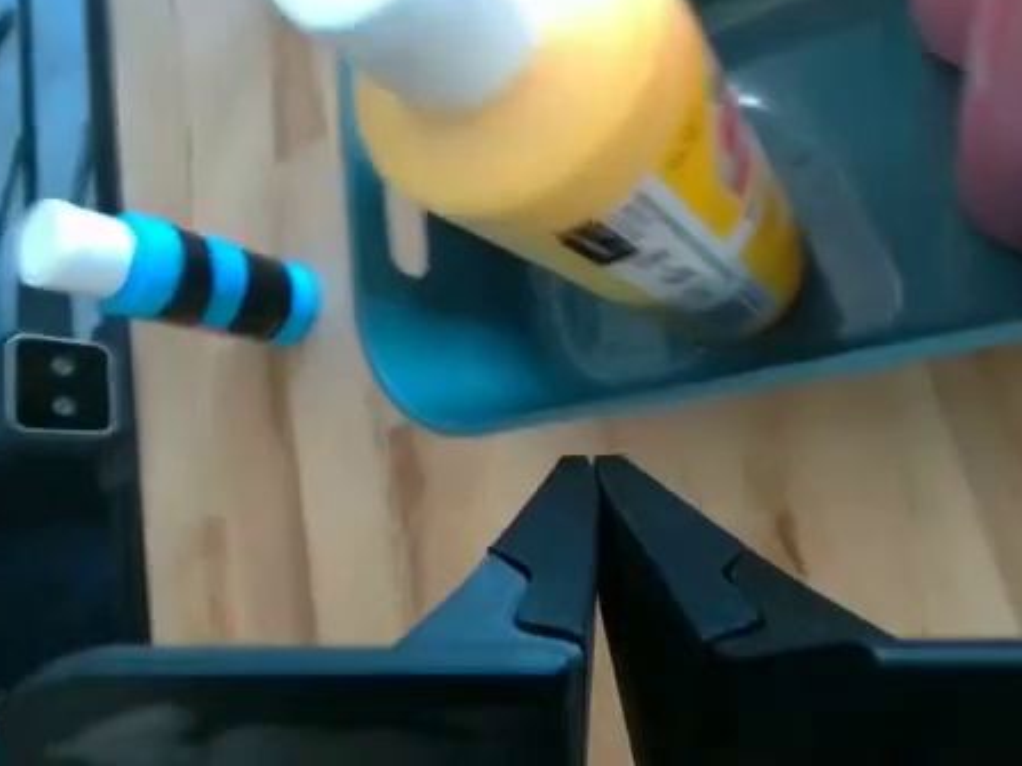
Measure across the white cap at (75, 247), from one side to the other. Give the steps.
Actual size: about 2.6 cm
Edges: (64, 292), (85, 208)
Size in pixels = sqrt((85 - 64)^2 + (292 - 208)^2) = 87 px
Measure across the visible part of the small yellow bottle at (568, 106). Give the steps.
Actual size: about 4.6 cm
Edges: (414, 199), (698, 28)
Size in pixels = sqrt((698 - 414)^2 + (199 - 28)^2) = 332 px
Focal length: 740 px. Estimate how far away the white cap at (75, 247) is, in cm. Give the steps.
Depth = focal length * actual size / size in pixels = 740 * 2.6 / 87 = 22.1 cm
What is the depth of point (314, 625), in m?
0.28
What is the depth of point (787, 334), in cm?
20.9
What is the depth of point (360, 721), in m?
0.04
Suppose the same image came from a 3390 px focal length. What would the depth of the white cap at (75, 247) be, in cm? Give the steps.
Depth = focal length * actual size / size in pixels = 3390 * 2.6 / 87 = 101.3 cm
